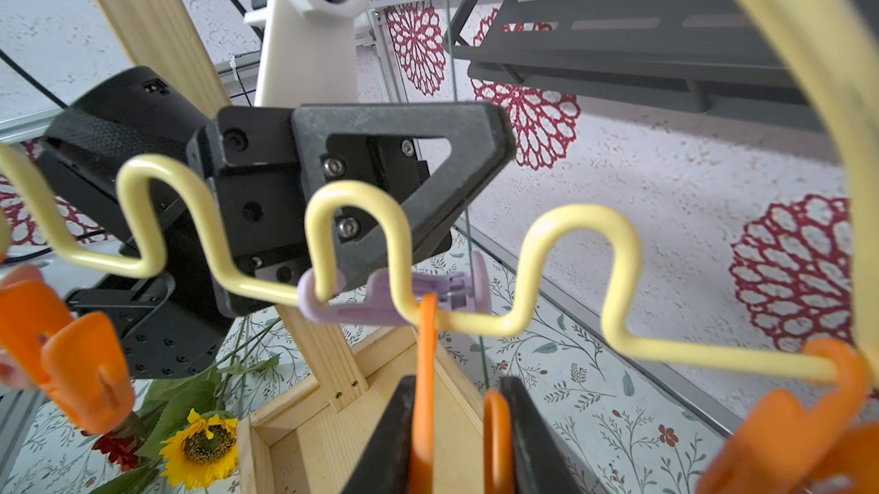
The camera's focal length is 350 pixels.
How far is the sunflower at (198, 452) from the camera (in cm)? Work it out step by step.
True size ≈ 8.1 cm
Opposite edges: (198, 414), (199, 486)
Size in the image = √((199 - 198)² + (486 - 414)²) = 72 px
Depth = focal length × true size / size in the image = 350 × 8.1 / 72 = 39.4 cm
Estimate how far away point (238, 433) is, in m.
0.397
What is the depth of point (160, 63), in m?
0.257
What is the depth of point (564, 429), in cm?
38.5
